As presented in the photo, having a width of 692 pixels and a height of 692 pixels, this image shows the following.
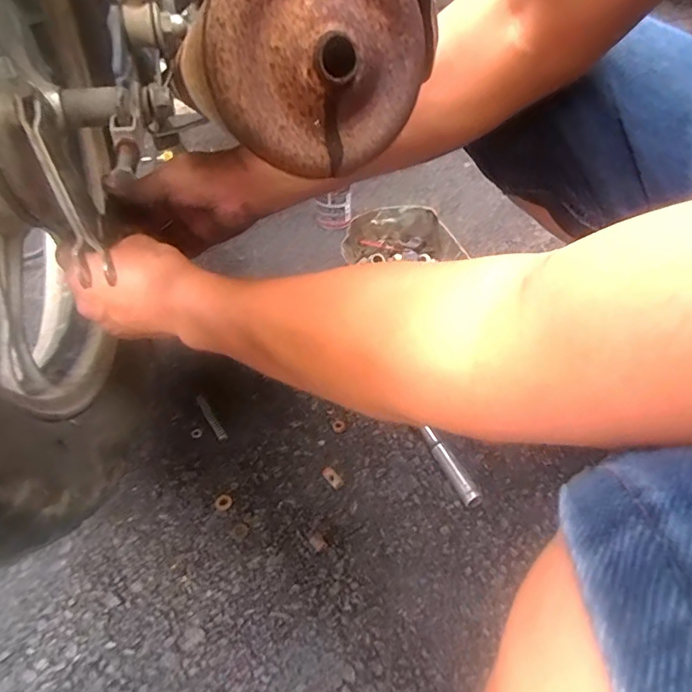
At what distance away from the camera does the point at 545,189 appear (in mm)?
417

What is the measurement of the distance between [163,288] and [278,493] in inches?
10.07

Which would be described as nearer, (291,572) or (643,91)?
(643,91)

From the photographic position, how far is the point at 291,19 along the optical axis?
0.224 m

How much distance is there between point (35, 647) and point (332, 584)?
9.54 inches

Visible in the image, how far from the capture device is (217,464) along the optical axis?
1.777 feet

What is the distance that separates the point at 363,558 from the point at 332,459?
0.110 metres

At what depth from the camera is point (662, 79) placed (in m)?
0.366

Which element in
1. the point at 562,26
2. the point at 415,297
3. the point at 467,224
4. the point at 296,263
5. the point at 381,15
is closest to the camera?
the point at 415,297

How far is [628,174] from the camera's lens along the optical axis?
1.212 feet

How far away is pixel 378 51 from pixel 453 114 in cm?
13.4

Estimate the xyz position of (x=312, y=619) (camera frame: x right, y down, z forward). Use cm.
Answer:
(-2.8, 22.7, 43.0)

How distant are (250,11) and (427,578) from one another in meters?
0.430

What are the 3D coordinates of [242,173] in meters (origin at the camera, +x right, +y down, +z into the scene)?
(-0.083, -0.138, 0.415)

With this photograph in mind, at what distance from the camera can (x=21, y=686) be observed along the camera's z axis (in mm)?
397

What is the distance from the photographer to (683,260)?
13.8 centimetres

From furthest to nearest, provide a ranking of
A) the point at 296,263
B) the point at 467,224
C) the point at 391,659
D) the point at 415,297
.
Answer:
1. the point at 467,224
2. the point at 296,263
3. the point at 391,659
4. the point at 415,297

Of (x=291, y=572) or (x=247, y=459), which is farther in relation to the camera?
(x=247, y=459)

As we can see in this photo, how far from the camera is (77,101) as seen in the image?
0.350 m

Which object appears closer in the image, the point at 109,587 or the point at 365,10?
the point at 365,10

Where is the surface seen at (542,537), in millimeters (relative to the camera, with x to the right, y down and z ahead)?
(179, 174, 471)

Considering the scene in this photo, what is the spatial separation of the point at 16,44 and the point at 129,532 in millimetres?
401

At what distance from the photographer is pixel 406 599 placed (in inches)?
17.31
